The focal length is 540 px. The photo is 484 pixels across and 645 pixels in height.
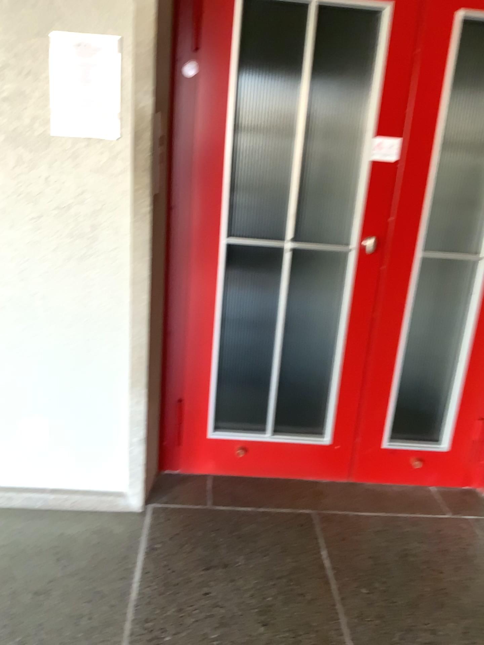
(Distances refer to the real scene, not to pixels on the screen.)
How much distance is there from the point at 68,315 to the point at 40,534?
82cm

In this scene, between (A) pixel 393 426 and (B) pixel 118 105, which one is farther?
(A) pixel 393 426

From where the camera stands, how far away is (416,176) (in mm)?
2092

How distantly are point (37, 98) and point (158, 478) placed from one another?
61.4 inches

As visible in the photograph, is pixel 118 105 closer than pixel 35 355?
Yes

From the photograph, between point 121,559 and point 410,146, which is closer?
point 121,559

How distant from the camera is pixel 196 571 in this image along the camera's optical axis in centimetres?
188

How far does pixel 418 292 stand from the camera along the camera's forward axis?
2.32 meters

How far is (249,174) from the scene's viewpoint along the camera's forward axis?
6.98 ft

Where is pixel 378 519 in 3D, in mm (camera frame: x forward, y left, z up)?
(2236, -558, -820)

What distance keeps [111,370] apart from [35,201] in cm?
66

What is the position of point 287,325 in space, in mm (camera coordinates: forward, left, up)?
(2256, -185, -18)

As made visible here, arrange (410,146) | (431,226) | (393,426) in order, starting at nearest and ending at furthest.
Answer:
(410,146) → (431,226) → (393,426)

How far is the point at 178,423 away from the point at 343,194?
46.7 inches

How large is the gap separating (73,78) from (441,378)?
1.92 metres

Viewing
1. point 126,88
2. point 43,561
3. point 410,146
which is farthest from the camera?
point 410,146

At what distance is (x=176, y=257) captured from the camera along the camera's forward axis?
2160mm

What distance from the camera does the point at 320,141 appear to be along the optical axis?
6.90 feet

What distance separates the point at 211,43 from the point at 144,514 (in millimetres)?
1791

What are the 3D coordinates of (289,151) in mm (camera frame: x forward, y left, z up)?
(2098, -182, 657)

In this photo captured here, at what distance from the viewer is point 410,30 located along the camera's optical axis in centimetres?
193

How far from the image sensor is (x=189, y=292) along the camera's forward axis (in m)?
2.21

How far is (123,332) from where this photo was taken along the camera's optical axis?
1.98 m
